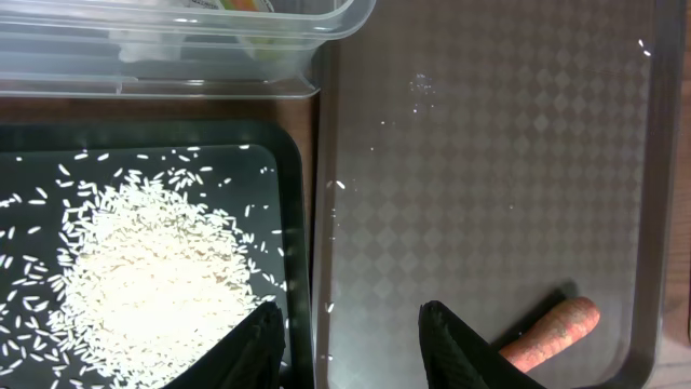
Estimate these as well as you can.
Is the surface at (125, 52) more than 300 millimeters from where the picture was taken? no
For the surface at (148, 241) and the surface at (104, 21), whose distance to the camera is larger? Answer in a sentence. The surface at (148, 241) is the more distant one.
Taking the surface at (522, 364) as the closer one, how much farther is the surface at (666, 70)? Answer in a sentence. The gap is 48 millimeters.
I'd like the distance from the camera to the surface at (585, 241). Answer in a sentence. I'd estimate 288 millimeters.
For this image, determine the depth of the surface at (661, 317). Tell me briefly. 295 millimeters from the camera.
